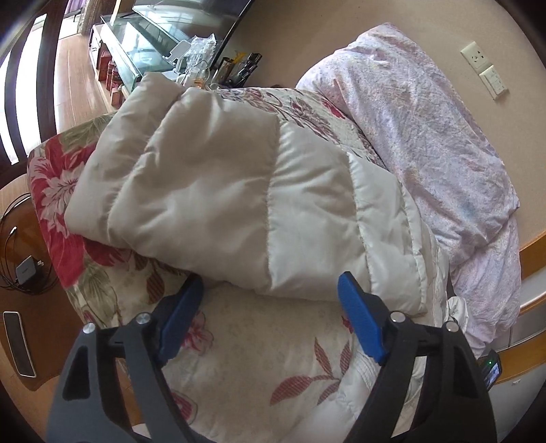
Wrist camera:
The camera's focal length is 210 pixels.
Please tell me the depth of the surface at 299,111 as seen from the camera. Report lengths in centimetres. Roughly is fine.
29 centimetres
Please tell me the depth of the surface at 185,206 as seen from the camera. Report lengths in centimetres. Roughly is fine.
10 centimetres
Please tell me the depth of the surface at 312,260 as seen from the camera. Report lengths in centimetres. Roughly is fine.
13 centimetres
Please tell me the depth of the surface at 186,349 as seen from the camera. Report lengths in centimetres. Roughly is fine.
10 centimetres
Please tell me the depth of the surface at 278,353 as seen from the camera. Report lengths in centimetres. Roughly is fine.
12 centimetres
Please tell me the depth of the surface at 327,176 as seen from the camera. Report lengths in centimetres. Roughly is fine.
18 centimetres
